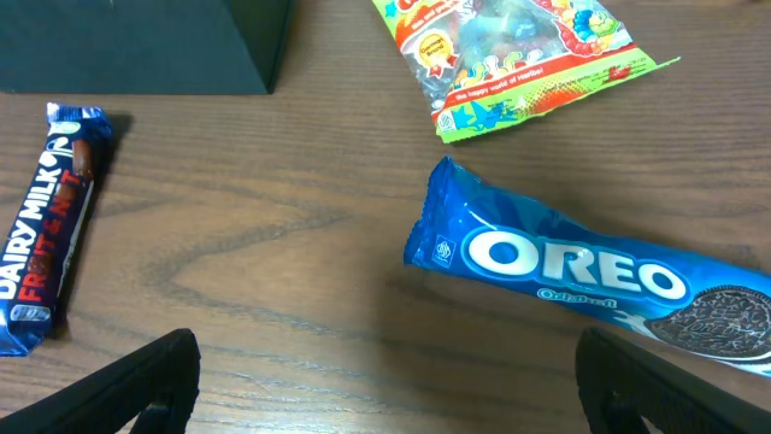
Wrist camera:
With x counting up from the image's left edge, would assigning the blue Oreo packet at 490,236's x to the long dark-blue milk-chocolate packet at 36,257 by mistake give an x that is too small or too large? too large
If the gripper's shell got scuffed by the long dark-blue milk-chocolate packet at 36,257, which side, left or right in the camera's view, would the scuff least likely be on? right
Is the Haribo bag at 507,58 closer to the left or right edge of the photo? right
